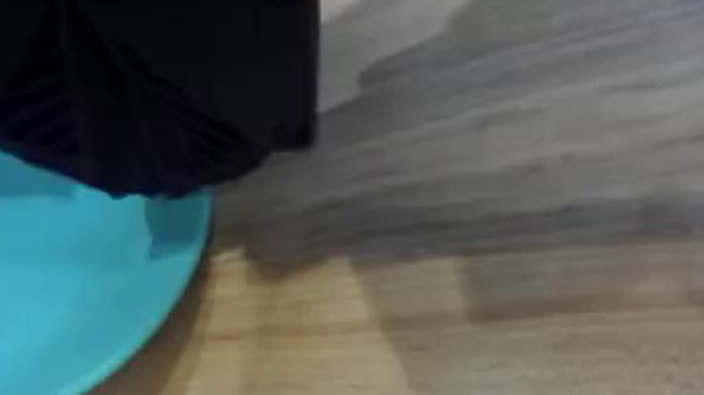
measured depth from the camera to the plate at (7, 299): 20.8 cm
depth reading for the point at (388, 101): 17.3 cm
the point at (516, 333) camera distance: 13.0 cm
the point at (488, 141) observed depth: 15.1 cm
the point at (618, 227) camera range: 12.6 cm
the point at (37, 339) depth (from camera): 20.2 cm
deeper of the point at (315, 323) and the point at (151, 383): the point at (151, 383)
